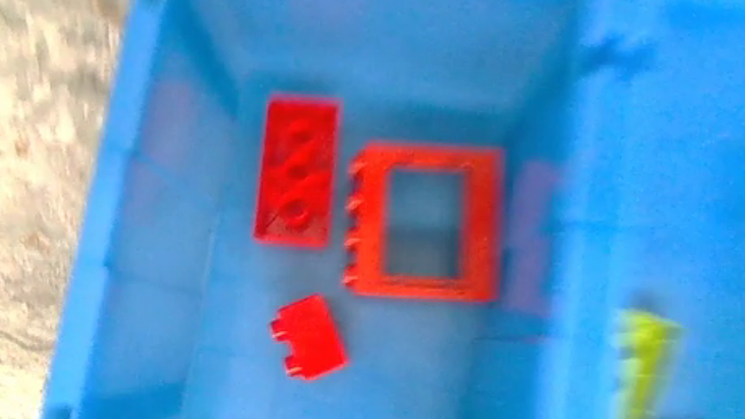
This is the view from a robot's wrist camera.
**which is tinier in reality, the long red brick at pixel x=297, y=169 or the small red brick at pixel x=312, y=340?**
small red brick

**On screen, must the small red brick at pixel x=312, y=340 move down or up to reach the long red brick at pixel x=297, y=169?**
up

